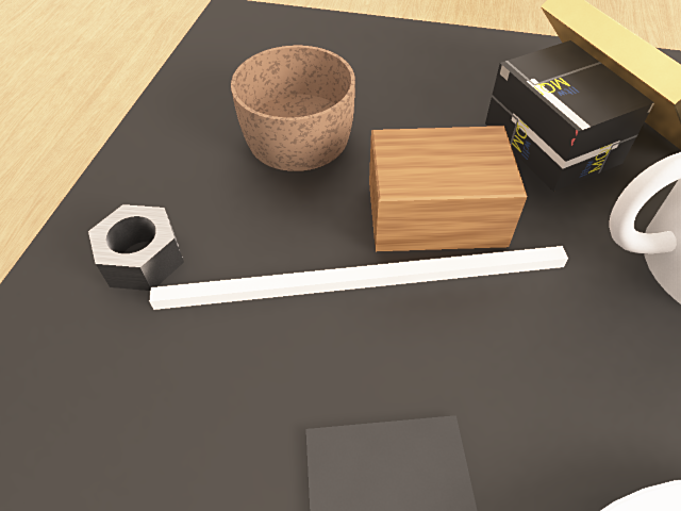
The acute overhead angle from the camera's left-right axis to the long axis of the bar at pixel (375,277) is 7°.
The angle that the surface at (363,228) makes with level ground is 0°.
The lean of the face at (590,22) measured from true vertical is 48°.
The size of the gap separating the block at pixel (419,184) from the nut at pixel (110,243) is 101 mm.
